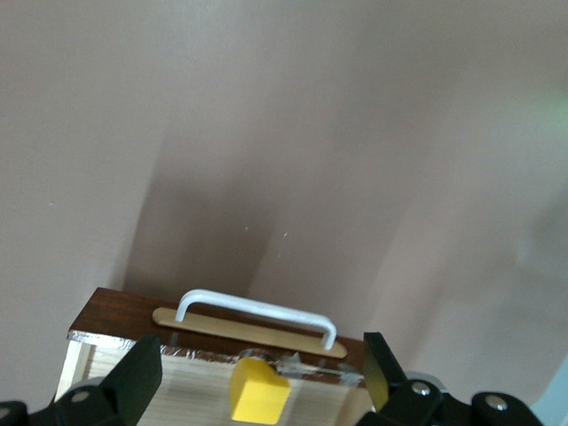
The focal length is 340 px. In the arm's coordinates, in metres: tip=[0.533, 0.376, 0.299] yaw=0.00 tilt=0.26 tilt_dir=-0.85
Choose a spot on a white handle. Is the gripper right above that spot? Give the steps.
White handle: at (196, 296)
Spot straight below the gripper: (235, 191)
Error right in the image ~ -0.046 m
Error up in the image ~ -0.062 m
Image right, in the arm's axes = (cos(yaw), sin(yaw)) = (cos(0.00), sin(0.00)) = (1.000, 0.000)
Image up, in the arm's axes = (-sin(yaw), cos(yaw)) = (0.000, 1.000)
Move = error right * image right + error up * image up = -0.046 * (1.000, 0.000) + (-0.062) * (0.000, 1.000) = (-0.046, -0.062) m
Target = tip + move = (0.533, 0.376) + (-0.046, -0.062) = (0.487, 0.314) m
Distance to move = sqrt((-0.046)**2 + (-0.062)**2) = 0.077 m
Lined up (within 0.02 m)? 0.077 >= 0.02, so no
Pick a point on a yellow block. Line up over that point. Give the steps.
Yellow block: at (259, 390)
Spot straight below the gripper: (235, 191)
Error right in the image ~ 0.007 m
Error up in the image ~ -0.160 m
Image right, in the arm's axes = (cos(yaw), sin(yaw)) = (cos(0.00), sin(0.00)) = (1.000, 0.000)
Image up, in the arm's axes = (-sin(yaw), cos(yaw)) = (0.000, 1.000)
Move = error right * image right + error up * image up = 0.007 * (1.000, 0.000) + (-0.160) * (0.000, 1.000) = (0.007, -0.160) m
Target = tip + move = (0.533, 0.376) + (0.007, -0.160) = (0.540, 0.216) m
Distance to move = sqrt(0.007**2 + (-0.160)**2) = 0.160 m
Lined up before moving (within 0.02 m)? 0.160 >= 0.02, so no
